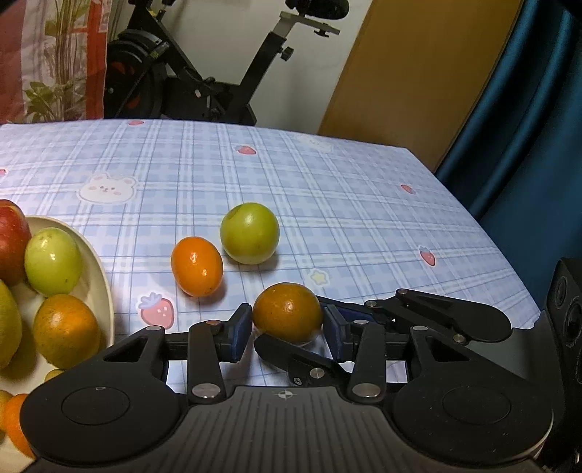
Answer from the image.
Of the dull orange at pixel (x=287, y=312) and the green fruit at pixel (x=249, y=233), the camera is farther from the green fruit.
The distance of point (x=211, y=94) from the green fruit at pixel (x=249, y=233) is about 0.74 m.
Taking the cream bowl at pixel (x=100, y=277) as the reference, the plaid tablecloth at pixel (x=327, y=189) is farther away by 0.19 m.
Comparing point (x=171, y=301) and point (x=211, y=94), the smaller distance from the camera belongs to point (x=171, y=301).
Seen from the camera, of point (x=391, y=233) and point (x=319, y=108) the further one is point (x=319, y=108).
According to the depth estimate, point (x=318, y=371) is 0.13 m from the camera.
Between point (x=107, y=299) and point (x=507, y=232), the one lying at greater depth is point (x=507, y=232).
